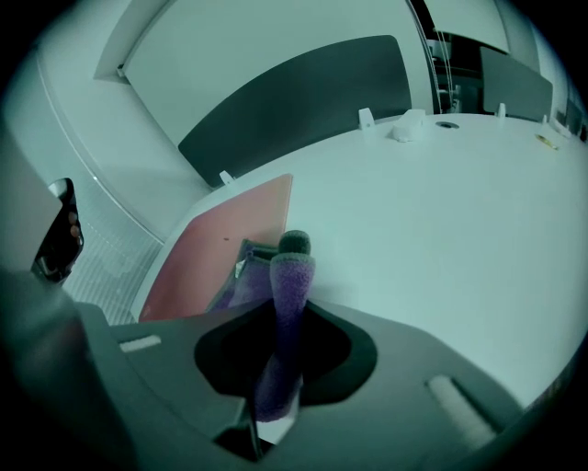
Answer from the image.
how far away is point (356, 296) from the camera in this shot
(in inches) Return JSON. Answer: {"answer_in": 4.6}
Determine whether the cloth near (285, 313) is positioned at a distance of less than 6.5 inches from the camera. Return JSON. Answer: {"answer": true}
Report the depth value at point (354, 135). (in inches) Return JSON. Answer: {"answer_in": 12.8}
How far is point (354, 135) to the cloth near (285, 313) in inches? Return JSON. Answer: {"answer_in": 17.4}
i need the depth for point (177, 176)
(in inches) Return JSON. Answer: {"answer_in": 25.3}
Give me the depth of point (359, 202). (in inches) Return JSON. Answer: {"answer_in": 7.2}
